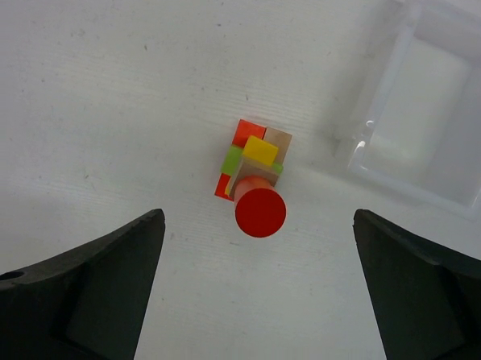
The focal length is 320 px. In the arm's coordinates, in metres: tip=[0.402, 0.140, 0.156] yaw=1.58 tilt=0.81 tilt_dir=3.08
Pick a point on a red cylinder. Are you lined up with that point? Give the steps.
Red cylinder: pixel (260, 208)
Where the gripper would land, going straight down: (260, 207)
Offset right in the picture ≈ 0.000 m
Offset up in the picture ≈ 0.000 m
Picture right, in the arm's axes = (cos(yaw), sin(yaw)) = (cos(1.58), sin(1.58)) = (-0.009, 1.000)
Picture up, in the arm's axes = (-sin(yaw), cos(yaw)) = (-1.000, -0.009)
Move = offset right × picture right + offset up × picture up = 0.000 × (-0.009, 1.000) + 0.000 × (-1.000, -0.009) = (0.000, 0.000) m
New position = tip + move = (0.402, 0.140) + (0.000, 0.000) = (0.402, 0.140) m
Length of the move = √(0.000² + 0.000²) = 0.000 m
Lined up (within 0.02 m)? 0.000 < 0.02, so yes
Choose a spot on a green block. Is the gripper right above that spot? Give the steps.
Green block: pixel (226, 168)
Where the gripper would land, going straight down: (260, 207)
Offset right in the picture ≈ -0.022 m
Offset up in the picture ≈ 0.012 m
Picture right, in the arm's axes = (cos(yaw), sin(yaw)) = (cos(1.58), sin(1.58)) = (-0.009, 1.000)
Picture up, in the arm's axes = (-sin(yaw), cos(yaw)) = (-1.000, -0.009)
Move = offset right × picture right + offset up × picture up = -0.022 × (-0.009, 1.000) + 0.012 × (-1.000, -0.009) = (-0.012, -0.022) m
New position = tip + move = (0.402, 0.140) + (-0.012, -0.022) = (0.390, 0.118) m
Length of the move = √((-0.012)² + (-0.022)²) = 0.025 m
Lined up (within 0.02 m)? 0.025 ≥ 0.02, so no
